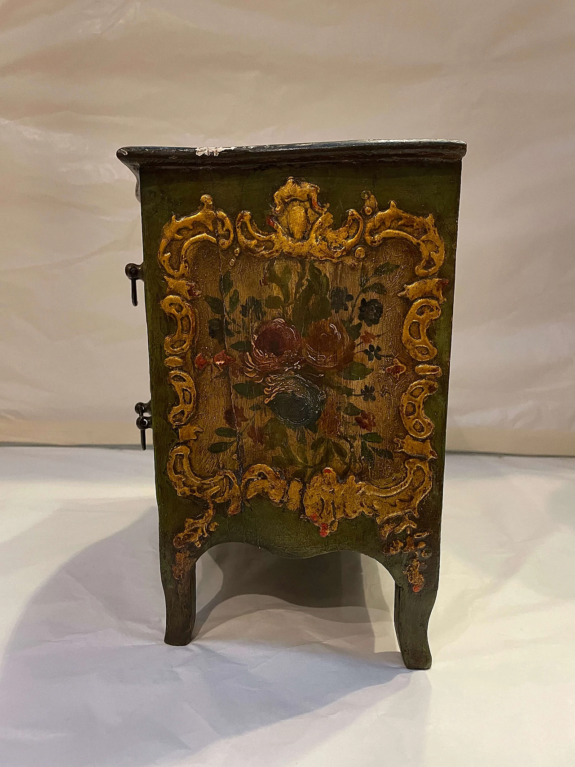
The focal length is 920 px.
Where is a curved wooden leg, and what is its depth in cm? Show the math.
Location: (179, 598)
Edge pixels: (178, 644), (182, 551)
Size in the image = √((182 - 178)² + (644 - 551)²) = 93 px
Physical size ≈ 6.7 cm
Distance = focal length × physical size / size in the image = 920 × 6.7 / 93 = 66.3 cm
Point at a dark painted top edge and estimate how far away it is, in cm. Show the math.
Location: (291, 155)
Edge pixels: (120, 158), (466, 149)
Size in the image = √((466 - 120)² + (158 - 149)²) = 346 px
Physical size ≈ 21.4 cm
Distance = focal length × physical size / size in the image = 920 × 21.4 / 346 = 56.9 cm
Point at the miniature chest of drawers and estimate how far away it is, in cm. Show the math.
Location: (302, 356)
Edge pixels: (294, 145), (310, 586)
Size in the image = √((310 - 294)² + (586 - 145)²) = 441 px
Physical size ≈ 29.1 cm
Distance = focal length × physical size / size in the image = 920 × 29.1 / 441 = 60.7 cm
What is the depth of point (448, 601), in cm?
73.7
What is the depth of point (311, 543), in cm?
64.6
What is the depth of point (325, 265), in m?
0.593
